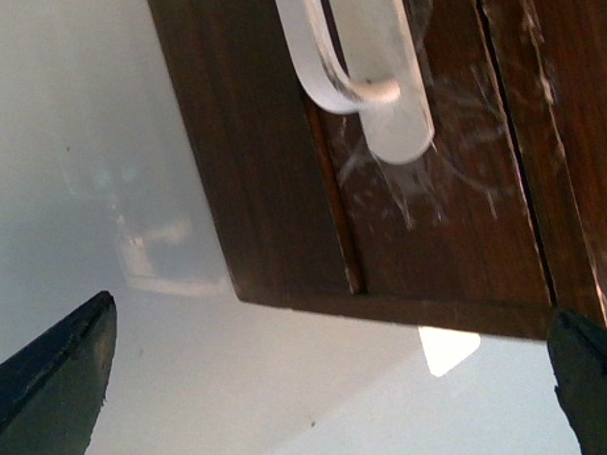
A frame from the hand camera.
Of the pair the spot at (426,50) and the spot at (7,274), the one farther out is the spot at (7,274).
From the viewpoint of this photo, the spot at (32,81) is 26.0 cm away.
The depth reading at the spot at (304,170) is 22.1 cm.
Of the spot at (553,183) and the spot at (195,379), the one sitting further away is the spot at (195,379).
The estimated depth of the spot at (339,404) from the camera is 37.4 cm.
